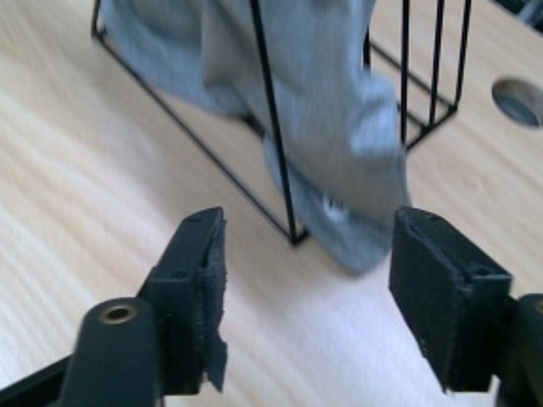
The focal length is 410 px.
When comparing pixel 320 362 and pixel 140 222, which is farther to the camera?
pixel 140 222

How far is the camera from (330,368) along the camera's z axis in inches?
7.41

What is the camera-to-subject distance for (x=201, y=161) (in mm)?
235

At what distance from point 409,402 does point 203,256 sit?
0.507ft

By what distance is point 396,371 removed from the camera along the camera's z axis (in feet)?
0.63

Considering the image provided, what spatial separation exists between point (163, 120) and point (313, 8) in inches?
4.80

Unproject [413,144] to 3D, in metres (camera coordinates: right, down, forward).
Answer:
(0.091, -0.037, 0.263)

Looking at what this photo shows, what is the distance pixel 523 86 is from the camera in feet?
1.04

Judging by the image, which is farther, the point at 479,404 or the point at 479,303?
the point at 479,404

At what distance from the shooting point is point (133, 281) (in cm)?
19.6

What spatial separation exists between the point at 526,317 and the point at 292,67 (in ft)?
0.45

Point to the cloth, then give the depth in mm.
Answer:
[337,154], 180 mm

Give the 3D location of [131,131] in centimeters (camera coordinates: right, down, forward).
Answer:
(-8.1, -4.2, 23.9)

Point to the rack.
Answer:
(275, 122)

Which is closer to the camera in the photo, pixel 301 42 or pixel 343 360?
pixel 301 42

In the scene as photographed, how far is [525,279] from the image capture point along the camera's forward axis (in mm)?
232

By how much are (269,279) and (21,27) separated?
0.23m

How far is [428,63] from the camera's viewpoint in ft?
1.00

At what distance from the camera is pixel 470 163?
10.45 inches
